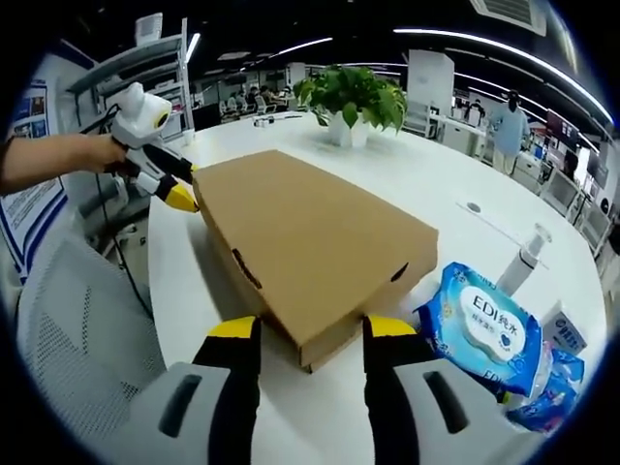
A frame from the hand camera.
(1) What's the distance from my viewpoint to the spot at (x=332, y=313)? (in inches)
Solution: 4.0
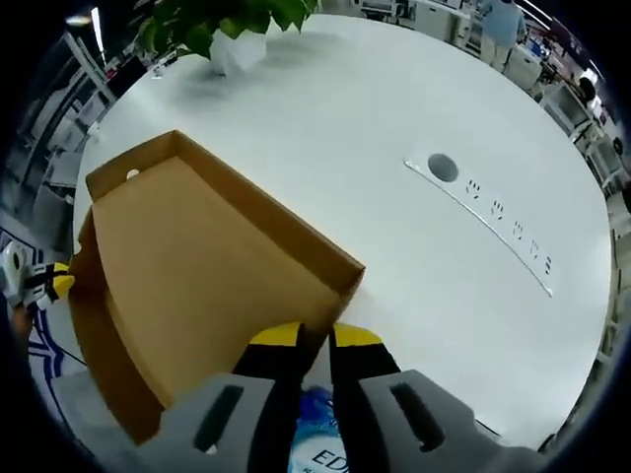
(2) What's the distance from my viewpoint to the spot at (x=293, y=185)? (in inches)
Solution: 8.5
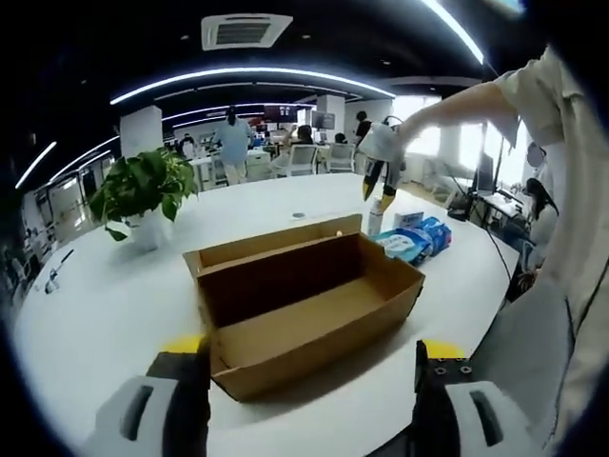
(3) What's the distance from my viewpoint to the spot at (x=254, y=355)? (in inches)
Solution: 9.4
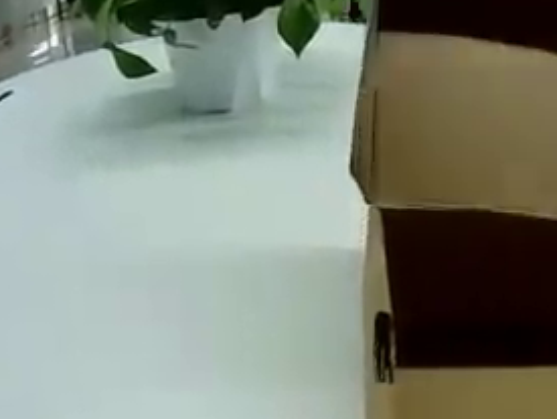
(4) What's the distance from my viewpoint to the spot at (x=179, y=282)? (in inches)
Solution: 11.6
